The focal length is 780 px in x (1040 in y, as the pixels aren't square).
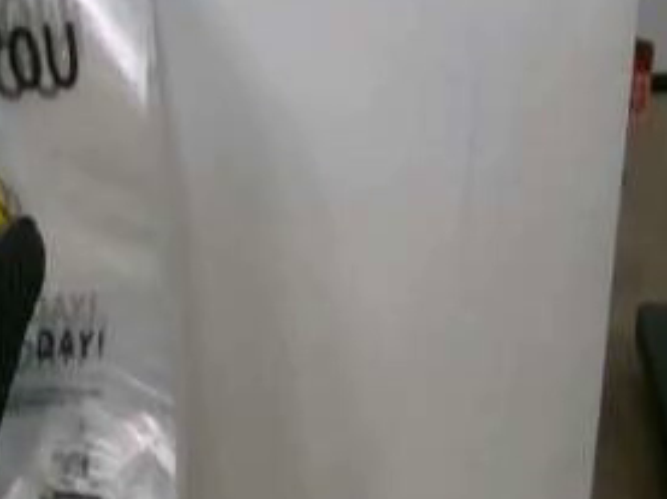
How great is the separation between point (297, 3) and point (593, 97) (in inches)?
8.88

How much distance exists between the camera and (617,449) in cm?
103.6

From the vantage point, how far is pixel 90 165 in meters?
0.47

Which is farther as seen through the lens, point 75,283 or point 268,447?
point 268,447

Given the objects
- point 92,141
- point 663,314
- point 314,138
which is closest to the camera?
point 92,141

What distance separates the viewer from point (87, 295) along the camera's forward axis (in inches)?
19.19

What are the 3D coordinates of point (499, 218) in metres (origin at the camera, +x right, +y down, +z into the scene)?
(0.123, -0.018, 0.592)

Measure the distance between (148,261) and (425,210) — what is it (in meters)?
0.21

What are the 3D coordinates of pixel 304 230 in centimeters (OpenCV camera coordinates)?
(-2.2, -1.0, 56.8)

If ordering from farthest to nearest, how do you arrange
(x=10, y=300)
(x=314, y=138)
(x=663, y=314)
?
(x=663, y=314) → (x=314, y=138) → (x=10, y=300)

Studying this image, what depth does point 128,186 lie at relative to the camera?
463mm

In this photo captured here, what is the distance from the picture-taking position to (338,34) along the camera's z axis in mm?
539

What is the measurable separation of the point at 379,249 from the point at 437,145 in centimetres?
7.0

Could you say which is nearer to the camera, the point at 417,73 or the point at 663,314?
the point at 417,73

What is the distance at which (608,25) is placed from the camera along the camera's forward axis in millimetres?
573

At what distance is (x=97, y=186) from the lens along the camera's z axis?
0.47m

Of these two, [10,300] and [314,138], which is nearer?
[10,300]

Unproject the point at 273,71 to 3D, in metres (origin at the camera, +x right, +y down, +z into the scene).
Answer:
(-0.042, -0.092, 0.537)

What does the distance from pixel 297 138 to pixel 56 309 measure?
0.607 feet

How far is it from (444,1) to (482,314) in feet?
0.59

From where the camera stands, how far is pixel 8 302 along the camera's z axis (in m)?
0.11

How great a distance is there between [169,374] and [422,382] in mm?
213

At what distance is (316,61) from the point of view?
0.54 meters
